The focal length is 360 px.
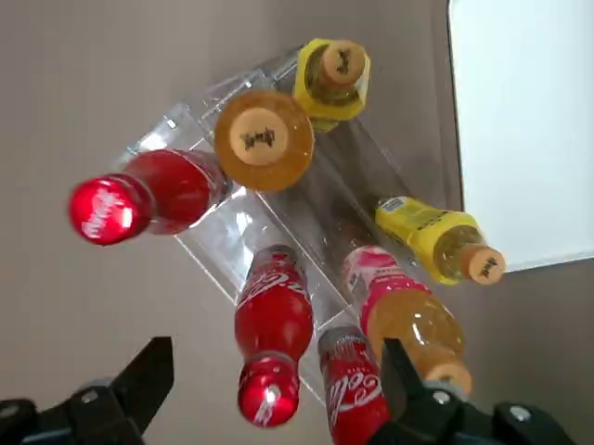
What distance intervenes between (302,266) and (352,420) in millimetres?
141

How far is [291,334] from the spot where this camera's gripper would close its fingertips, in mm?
44

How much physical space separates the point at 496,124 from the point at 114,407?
0.517 meters

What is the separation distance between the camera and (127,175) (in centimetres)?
15.0

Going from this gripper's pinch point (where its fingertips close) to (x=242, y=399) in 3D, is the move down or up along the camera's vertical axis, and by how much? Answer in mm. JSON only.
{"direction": "down", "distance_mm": 28}

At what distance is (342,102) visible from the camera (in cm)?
28.5

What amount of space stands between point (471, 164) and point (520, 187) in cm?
7.7

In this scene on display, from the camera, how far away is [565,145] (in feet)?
1.562

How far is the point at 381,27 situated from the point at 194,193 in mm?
369

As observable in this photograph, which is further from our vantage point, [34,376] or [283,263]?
[34,376]

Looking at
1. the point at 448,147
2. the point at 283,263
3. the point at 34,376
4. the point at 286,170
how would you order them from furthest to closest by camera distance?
1. the point at 34,376
2. the point at 448,147
3. the point at 283,263
4. the point at 286,170

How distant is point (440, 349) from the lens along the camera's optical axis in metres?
0.227

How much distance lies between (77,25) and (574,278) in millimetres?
738

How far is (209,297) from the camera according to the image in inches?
19.57

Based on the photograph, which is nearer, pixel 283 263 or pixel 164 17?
pixel 283 263

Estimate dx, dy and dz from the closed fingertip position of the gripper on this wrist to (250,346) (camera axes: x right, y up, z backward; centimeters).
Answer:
(-1.8, -1.4, -3.8)

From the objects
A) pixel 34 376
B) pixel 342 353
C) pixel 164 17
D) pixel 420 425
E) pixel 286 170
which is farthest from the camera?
pixel 34 376

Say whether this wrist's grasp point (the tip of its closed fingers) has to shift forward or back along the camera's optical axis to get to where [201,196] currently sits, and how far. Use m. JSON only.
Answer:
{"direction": "forward", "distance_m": 0.054}

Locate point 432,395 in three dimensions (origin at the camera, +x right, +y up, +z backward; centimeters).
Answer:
(3.6, -4.5, -9.7)

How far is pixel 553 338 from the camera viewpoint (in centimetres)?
53.3

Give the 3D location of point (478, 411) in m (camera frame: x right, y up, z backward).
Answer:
(0.049, -0.050, -0.097)

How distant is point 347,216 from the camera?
0.483 meters

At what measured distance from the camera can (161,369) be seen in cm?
13.0

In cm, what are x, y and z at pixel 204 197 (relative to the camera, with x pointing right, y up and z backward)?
(-5.6, 1.8, -21.3)

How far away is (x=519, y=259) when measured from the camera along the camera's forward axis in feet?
1.654

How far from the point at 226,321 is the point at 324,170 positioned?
0.816 feet
